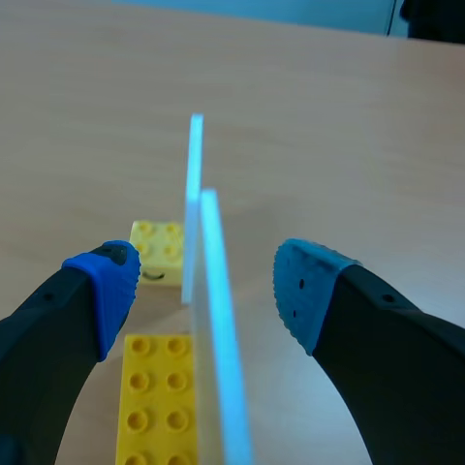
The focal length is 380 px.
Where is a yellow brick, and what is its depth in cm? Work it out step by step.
Location: (157, 428)
Endpoints: (120, 400), (194, 400)
Size in the image = 194 - 120 = 74 px
Real size ≈ 2.7 cm
Distance from the camera = focal length * real size / size in the image = 380 * 2.7 / 74 = 13.9 cm
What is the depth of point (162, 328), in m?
0.197
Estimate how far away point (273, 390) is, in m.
0.180
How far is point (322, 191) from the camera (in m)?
0.269
